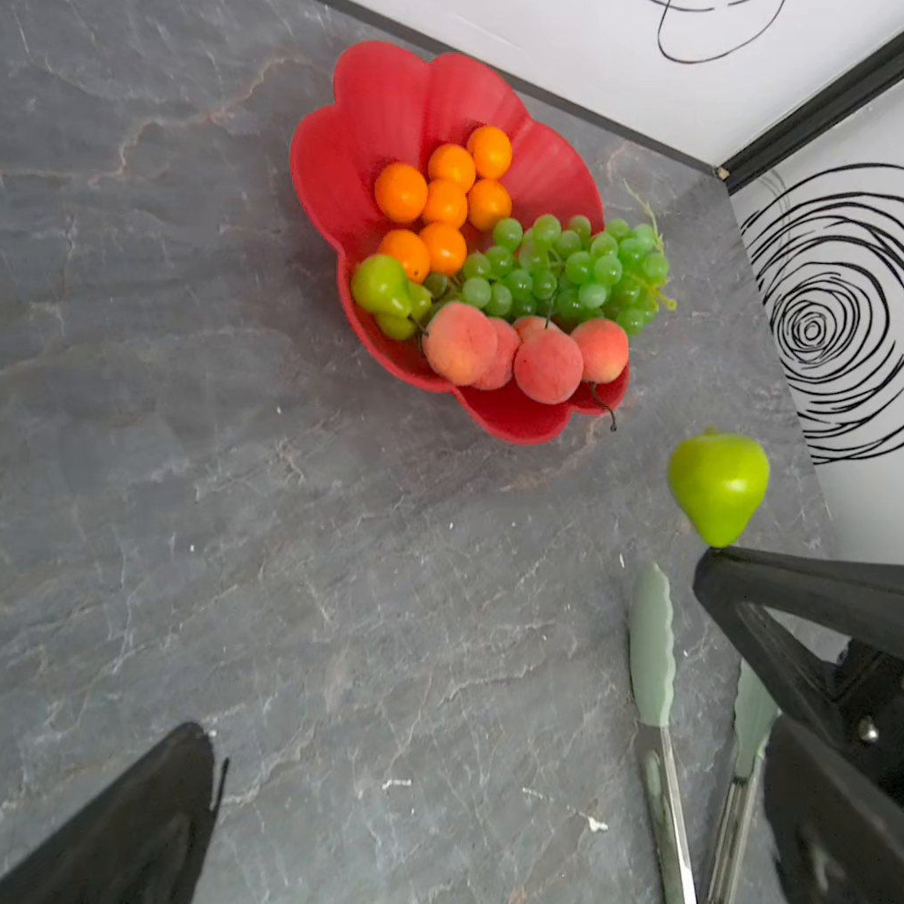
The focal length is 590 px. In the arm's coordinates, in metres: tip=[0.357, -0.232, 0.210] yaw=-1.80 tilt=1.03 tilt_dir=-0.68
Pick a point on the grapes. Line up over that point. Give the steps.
Grapes: pixel (573, 274)
Spot straight below the gripper: (193, 716)
Error right in the picture ≈ 0.170 m
Error up in the picture ≈ 0.239 m
Picture right, in the arm's axes = (cos(yaw), sin(yaw)) = (cos(-1.80), sin(-1.80)) = (-0.227, -0.974)
Picture up, in the arm's axes = (-sin(yaw), cos(yaw)) = (0.974, -0.227)
Move = error right × picture right + error up × picture up = 0.170 × (-0.227, -0.974) + 0.239 × (0.974, -0.227) = (0.194, -0.220) m
New position = tip + move = (0.357, -0.232) + (0.194, -0.220) = (0.551, -0.452) m
Length of the move = √(0.194² + (-0.220)²) = 0.293 m
Lined up before the move (within 0.02 m)? 0.293 ≥ 0.02, so no
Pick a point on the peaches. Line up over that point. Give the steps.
Peaches: pixel (521, 353)
Spot straight below the gripper: (193, 716)
Error right in the picture ≈ 0.138 m
Error up in the picture ≈ 0.181 m
Picture right, in the arm's axes = (cos(yaw), sin(yaw)) = (cos(-1.80), sin(-1.80)) = (-0.227, -0.974)
Picture up, in the arm's axes = (-sin(yaw), cos(yaw)) = (0.974, -0.227)
Move = error right × picture right + error up × picture up = 0.138 × (-0.227, -0.974) + 0.181 × (0.974, -0.227) = (0.145, -0.175) m
New position = tip + move = (0.357, -0.232) + (0.145, -0.175) = (0.502, -0.407) m
Length of the move = √(0.145² + (-0.175)²) = 0.227 m
Lined up before the move (within 0.02 m)? 0.227 ≥ 0.02, so no
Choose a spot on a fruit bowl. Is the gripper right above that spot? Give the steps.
Fruit bowl: pixel (384, 101)
Spot straight below the gripper: (193, 716)
Error right in the picture ≈ 0.041 m
Error up in the picture ≈ 0.319 m
Picture right, in the arm's axes = (cos(yaw), sin(yaw)) = (cos(-1.80), sin(-1.80)) = (-0.227, -0.974)
Picture up, in the arm's axes = (-sin(yaw), cos(yaw)) = (0.974, -0.227)
Move = error right × picture right + error up × picture up = 0.041 × (-0.227, -0.974) + 0.319 × (0.974, -0.227) = (0.301, -0.112) m
New position = tip + move = (0.357, -0.232) + (0.301, -0.112) = (0.658, -0.344) m
Length of the move = √(0.301² + (-0.112)²) = 0.321 m
Lined up (within 0.02 m)? 0.321 ≥ 0.02, so no
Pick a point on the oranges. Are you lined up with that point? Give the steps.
Oranges: pixel (442, 201)
Spot straight below the gripper: (193, 716)
Error right in the picture ≈ 0.090 m
Error up in the picture ≈ 0.277 m
Picture right, in the arm's axes = (cos(yaw), sin(yaw)) = (cos(-1.80), sin(-1.80)) = (-0.227, -0.974)
Picture up, in the arm's axes = (-sin(yaw), cos(yaw)) = (0.974, -0.227)
Move = error right × picture right + error up × picture up = 0.090 × (-0.227, -0.974) + 0.277 × (0.974, -0.227) = (0.249, -0.151) m
New position = tip + move = (0.357, -0.232) + (0.249, -0.151) = (0.606, -0.383) m
Length of the move = √(0.249² + (-0.151)²) = 0.291 m
Lined up (within 0.02 m)? 0.291 ≥ 0.02, so no
